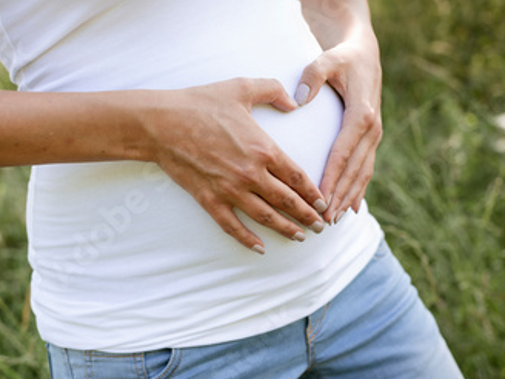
Query: distance camera the jeans pocket
Result: 36.7 inches
